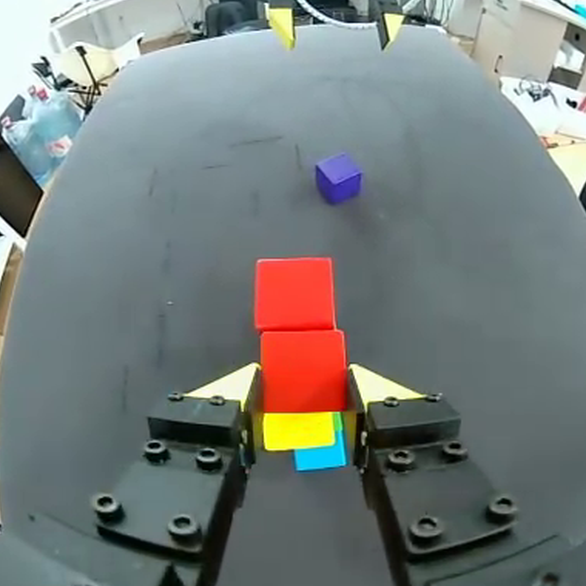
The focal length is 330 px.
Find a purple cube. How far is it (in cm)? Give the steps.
Position in the image: (338, 173)
Endpoints: (328, 157), (348, 197)
Size in pixels = sqrt((348 - 328)^2 + (197 - 157)^2) = 45 px
True size: about 4.1 cm
Distance = focal length * true size / size in pixels = 330 * 4.1 / 45 = 30.1 cm
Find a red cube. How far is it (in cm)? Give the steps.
Position in the image: (304, 363)
Endpoints: (261, 371), (346, 371)
Size in pixels = 346 - 261 = 85 px
True size: about 3.0 cm
Distance = focal length * true size / size in pixels = 330 * 3.0 / 85 = 11.6 cm
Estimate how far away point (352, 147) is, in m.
0.344
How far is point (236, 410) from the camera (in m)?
0.077
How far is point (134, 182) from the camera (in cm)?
33.8
